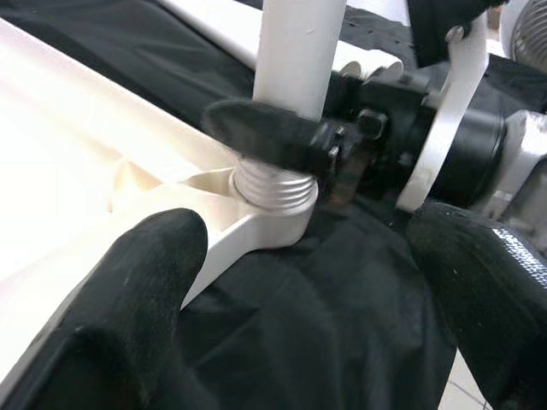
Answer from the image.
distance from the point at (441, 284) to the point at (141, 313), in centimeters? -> 6.5 cm
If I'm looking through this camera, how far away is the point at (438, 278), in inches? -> 3.2 in
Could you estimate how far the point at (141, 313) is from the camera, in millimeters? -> 62 mm
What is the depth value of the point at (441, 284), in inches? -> 3.2 in
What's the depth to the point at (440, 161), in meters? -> 0.132 m
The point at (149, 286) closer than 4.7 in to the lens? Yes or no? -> yes
